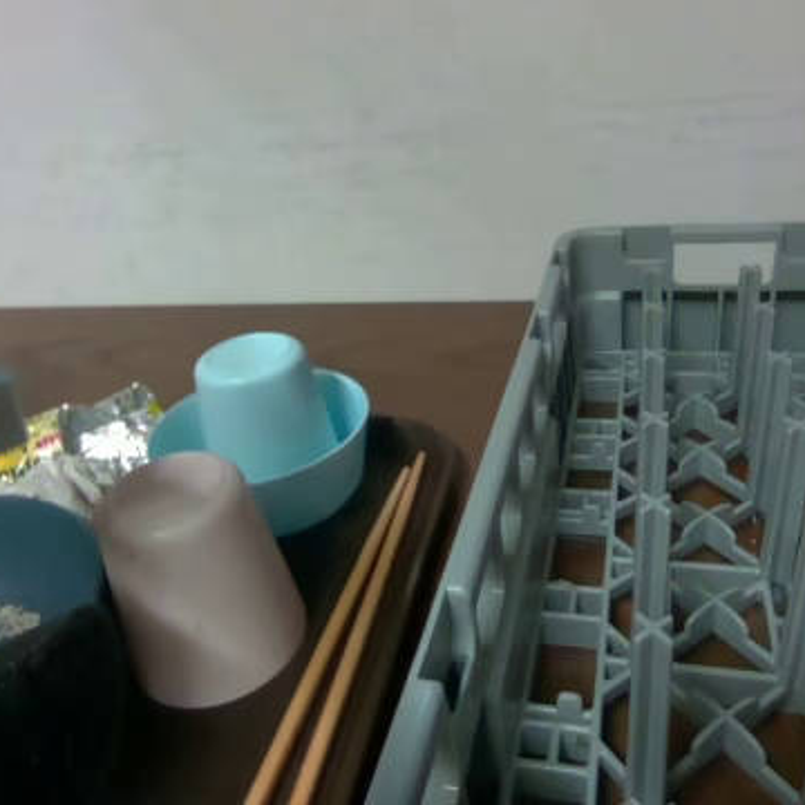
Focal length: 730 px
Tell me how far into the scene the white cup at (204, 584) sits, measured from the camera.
In this image, the depth of the white cup at (204, 584) is roughly 26.6 centimetres.

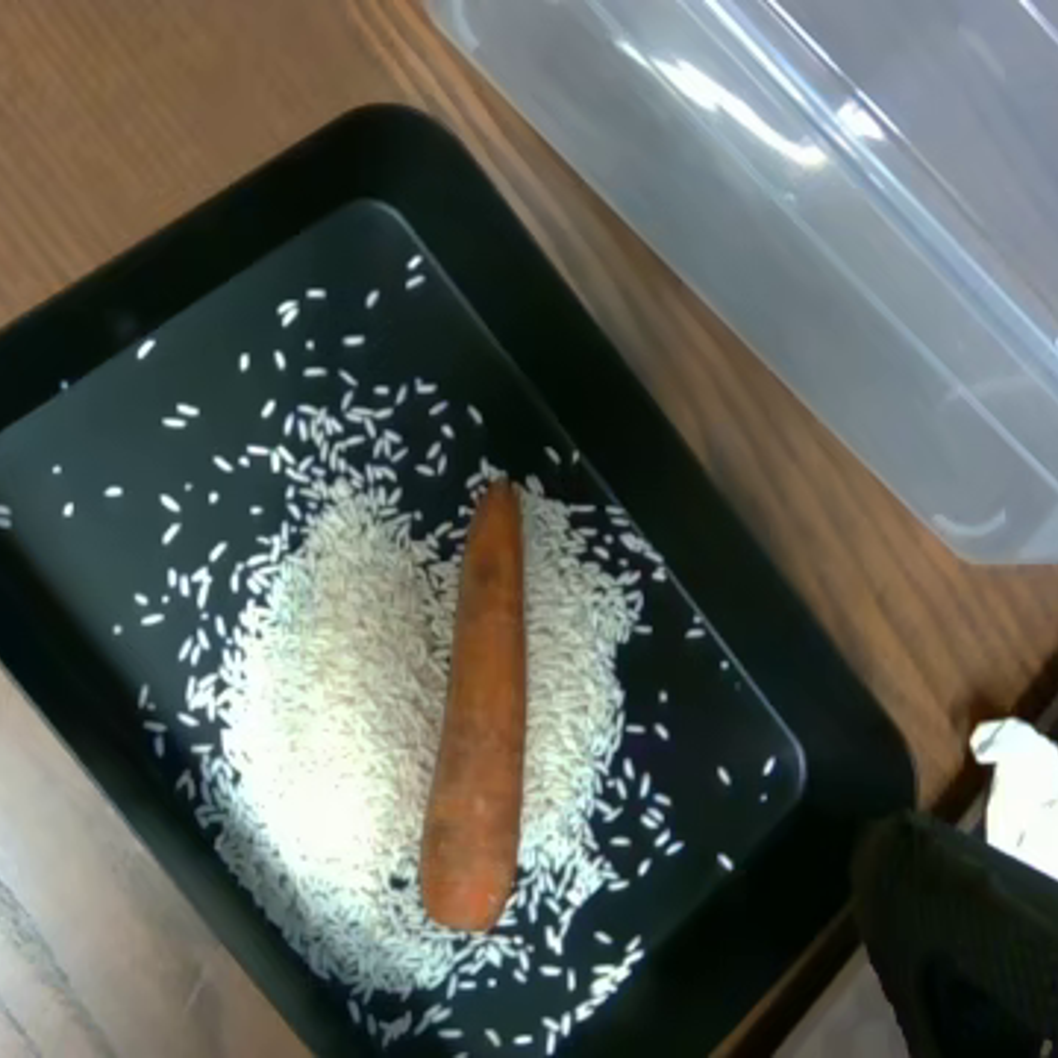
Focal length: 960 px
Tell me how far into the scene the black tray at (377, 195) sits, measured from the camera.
In this image, the depth of the black tray at (377, 195) is roughly 30.4 centimetres.

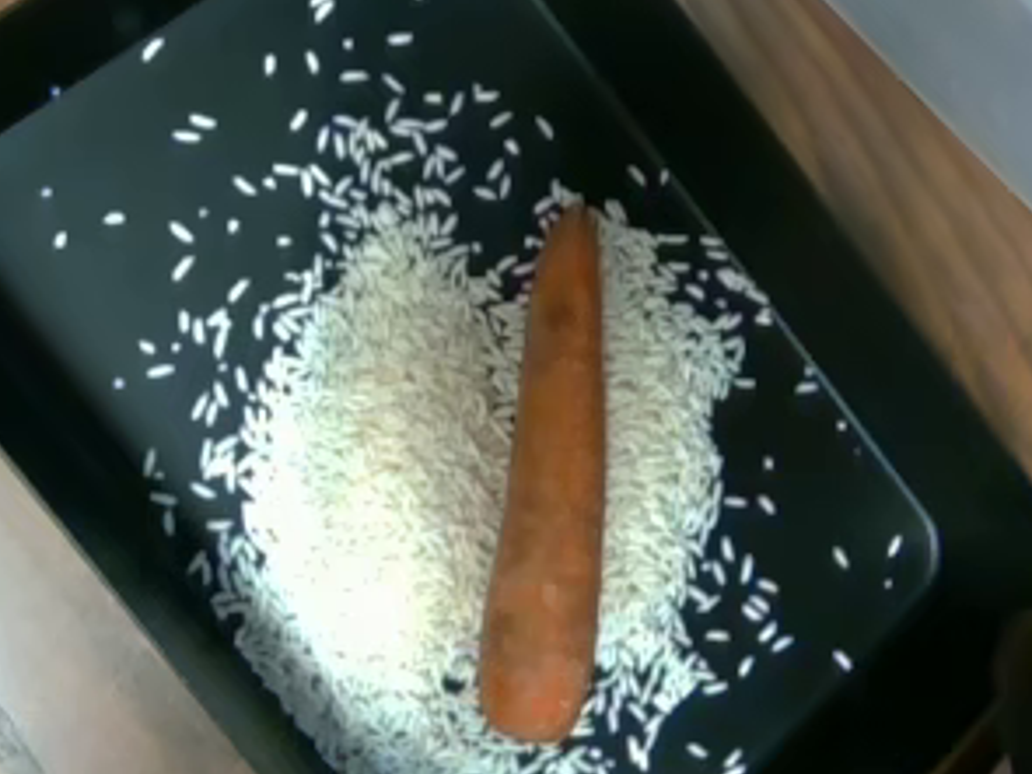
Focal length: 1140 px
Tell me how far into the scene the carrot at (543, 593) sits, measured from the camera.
In this image, the depth of the carrot at (543, 593) is roughly 26.4 centimetres.

